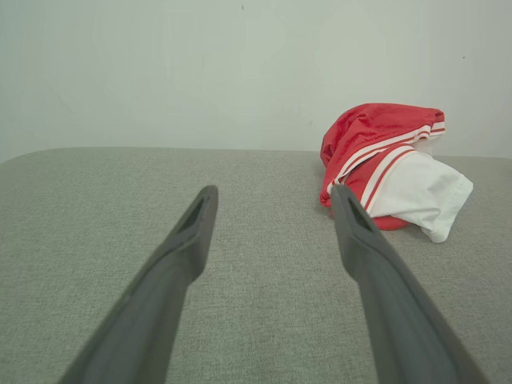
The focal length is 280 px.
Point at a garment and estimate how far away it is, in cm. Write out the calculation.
Location: (409, 189)
Edges: (321, 148), (472, 184)
Apparent span = √((472 - 321)² + (184 - 148)²) = 155 px
True span ≈ 17.0 cm
Depth = focal length · true span / apparent span = 280 · 17.0 / 155 = 30.7 cm
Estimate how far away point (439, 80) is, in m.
0.70
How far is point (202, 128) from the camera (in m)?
0.69
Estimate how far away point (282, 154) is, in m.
0.47
